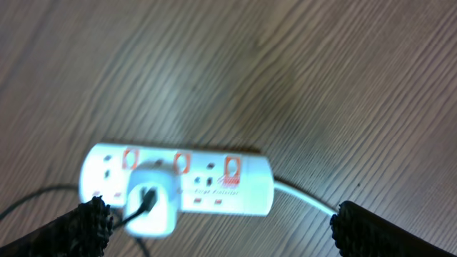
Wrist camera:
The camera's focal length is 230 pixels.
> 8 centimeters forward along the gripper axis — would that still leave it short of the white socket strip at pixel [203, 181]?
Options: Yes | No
Yes
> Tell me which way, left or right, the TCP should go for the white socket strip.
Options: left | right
left
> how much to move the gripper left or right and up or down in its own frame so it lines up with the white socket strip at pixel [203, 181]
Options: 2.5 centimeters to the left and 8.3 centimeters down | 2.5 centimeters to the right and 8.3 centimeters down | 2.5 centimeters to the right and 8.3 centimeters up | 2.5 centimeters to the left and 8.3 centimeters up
2.5 centimeters to the left and 8.3 centimeters down
